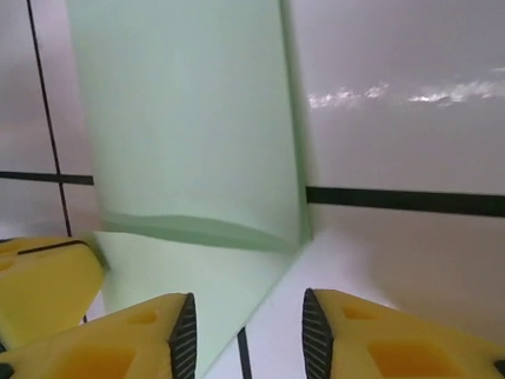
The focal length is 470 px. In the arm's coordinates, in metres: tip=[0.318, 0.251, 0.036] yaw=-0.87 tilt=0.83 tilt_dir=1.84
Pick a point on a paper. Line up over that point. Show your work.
Paper: pixel (181, 92)
Spot straight below the gripper: (317, 279)
Error right in the picture ≈ -0.044 m
Error up in the picture ≈ 0.044 m
Picture right, in the arm's axes = (cos(yaw), sin(yaw)) = (cos(-0.87), sin(-0.87)) = (0.645, -0.764)
Picture up, in the arm's axes = (-sin(yaw), cos(yaw)) = (0.764, 0.645)
Move = error right × picture right + error up × picture up = -0.044 × (0.645, -0.764) + 0.044 × (0.764, 0.645) = (0.005, 0.062) m
Goal = tip + move = (0.318, 0.251) + (0.005, 0.062) = (0.323, 0.313) m
Distance to move = √(0.005² + 0.062²) = 0.062 m
Lined up already (within 0.02 m)? 0.062 ≥ 0.02, so no
